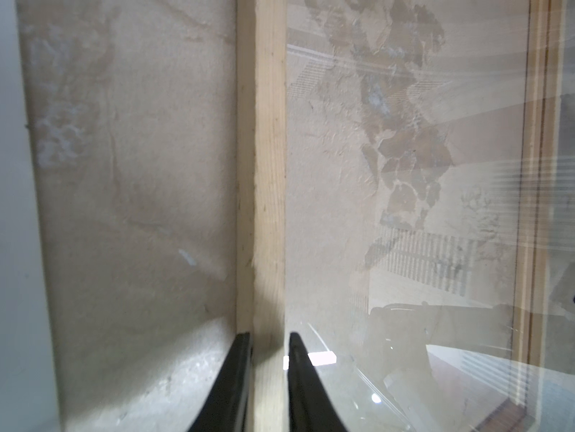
Query: How far are the spot at pixel 27,396 and the spot at pixel 151,234 from each other? Measure in m. Roughly is fine. Use a full sentence.
Result: The 3D distance between the spot at pixel 27,396 and the spot at pixel 151,234 comes to 0.06 m.
Query: distance from camera to the spot at pixel 311,23? Measure in m. Roughly is fine. Use a full sentence.
Result: From where the picture was taken, the spot at pixel 311,23 is about 0.12 m away.
Query: Can you tell me whether the spot at pixel 27,396 or the spot at pixel 485,112 is closer to the camera? Use a full sentence.
Result: Of the two, the spot at pixel 27,396 and the spot at pixel 485,112, the one nearest the camera is the spot at pixel 27,396.
Query: Determine whether the spot at pixel 306,168 is positioned at a distance of less than 0.06 m from the camera. (yes/no)
Result: no
